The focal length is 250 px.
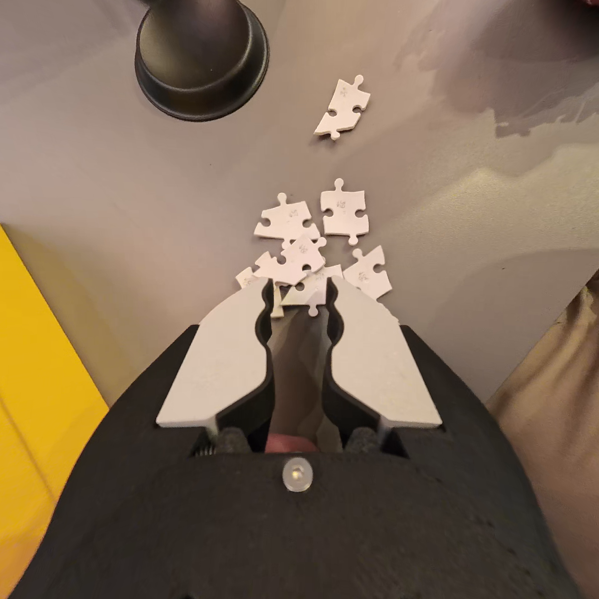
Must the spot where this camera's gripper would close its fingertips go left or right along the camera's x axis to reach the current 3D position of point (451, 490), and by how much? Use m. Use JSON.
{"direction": "right", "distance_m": 0.028}

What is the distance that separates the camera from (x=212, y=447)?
0.214 feet

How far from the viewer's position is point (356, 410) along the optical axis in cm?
6.6

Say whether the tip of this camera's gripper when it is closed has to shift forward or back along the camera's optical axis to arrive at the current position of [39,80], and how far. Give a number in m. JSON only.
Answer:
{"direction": "forward", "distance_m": 0.033}

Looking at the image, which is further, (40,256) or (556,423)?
(40,256)

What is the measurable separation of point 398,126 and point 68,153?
0.22 metres

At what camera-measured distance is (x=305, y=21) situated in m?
0.17

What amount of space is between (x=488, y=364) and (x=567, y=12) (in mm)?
229

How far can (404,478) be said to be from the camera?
4.8 cm

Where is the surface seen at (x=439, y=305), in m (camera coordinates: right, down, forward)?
(0.083, 0.004, 0.149)

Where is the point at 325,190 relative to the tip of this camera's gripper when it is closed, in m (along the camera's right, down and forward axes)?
(0.016, -0.059, 0.016)

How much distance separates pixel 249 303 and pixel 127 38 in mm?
220

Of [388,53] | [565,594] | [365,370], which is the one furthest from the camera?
[388,53]

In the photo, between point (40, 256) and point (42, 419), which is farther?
point (40, 256)

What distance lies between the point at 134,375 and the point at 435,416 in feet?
0.54

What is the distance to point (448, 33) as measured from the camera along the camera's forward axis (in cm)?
16.3

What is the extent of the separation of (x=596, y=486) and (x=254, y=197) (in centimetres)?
24.7

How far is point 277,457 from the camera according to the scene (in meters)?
0.05

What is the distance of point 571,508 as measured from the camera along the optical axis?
13.5cm

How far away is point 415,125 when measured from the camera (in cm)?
15.9

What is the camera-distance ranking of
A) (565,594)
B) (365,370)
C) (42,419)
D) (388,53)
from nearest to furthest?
(565,594), (365,370), (42,419), (388,53)

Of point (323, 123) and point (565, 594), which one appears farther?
point (323, 123)

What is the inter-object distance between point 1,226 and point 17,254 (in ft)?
0.08

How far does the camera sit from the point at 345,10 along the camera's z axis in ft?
0.55

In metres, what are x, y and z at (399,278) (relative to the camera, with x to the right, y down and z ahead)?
(0.060, -0.013, 0.152)

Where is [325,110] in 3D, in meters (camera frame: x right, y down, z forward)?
(0.017, -0.123, 0.163)

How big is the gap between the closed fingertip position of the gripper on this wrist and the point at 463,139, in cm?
13.7
